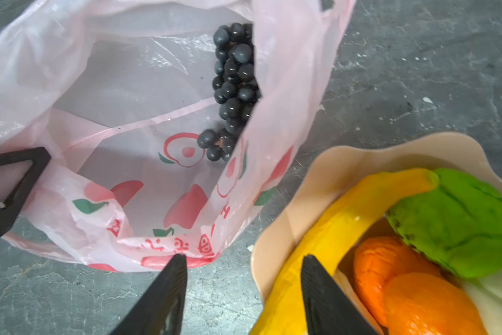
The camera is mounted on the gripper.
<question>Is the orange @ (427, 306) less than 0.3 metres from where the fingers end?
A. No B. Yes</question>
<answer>B</answer>
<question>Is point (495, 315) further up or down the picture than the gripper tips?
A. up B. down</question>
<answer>B</answer>
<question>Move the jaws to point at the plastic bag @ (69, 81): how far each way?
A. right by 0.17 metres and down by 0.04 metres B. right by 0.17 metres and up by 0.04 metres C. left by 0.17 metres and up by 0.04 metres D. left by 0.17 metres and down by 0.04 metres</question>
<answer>C</answer>
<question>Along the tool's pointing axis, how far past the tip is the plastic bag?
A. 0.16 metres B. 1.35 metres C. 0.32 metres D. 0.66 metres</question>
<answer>A</answer>
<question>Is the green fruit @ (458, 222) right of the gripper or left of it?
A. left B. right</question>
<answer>B</answer>
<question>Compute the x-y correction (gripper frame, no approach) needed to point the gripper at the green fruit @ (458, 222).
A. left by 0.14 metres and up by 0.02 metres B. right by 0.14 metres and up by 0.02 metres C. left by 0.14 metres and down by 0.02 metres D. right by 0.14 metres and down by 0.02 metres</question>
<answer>D</answer>
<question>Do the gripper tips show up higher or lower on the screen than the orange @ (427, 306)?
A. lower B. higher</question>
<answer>B</answer>
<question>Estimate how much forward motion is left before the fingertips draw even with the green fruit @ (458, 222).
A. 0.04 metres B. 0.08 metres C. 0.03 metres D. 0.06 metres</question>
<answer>A</answer>
